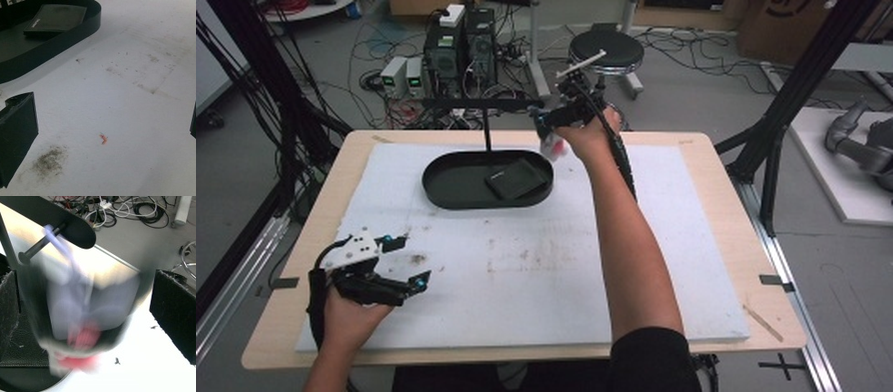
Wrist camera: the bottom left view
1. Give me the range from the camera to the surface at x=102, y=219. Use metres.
It's 1.340 m away.
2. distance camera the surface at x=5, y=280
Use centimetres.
Somewhere near 8.9 cm.
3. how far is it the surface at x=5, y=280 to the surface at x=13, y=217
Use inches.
My estimate is 14.0 in.
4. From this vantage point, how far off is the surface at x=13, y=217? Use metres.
Around 0.384 m.
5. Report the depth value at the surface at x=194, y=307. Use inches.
About 3.4 in from the camera.
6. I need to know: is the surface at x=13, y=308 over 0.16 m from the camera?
No.
